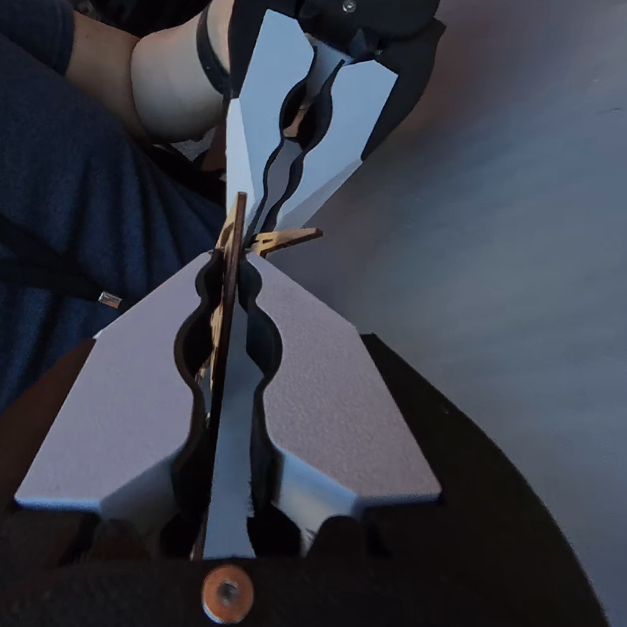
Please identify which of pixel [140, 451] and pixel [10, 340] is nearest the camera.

pixel [140, 451]

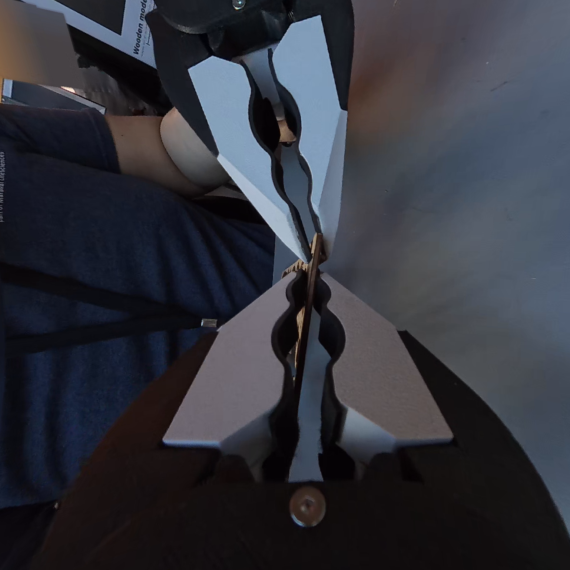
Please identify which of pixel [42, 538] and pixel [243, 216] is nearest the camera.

pixel [42, 538]

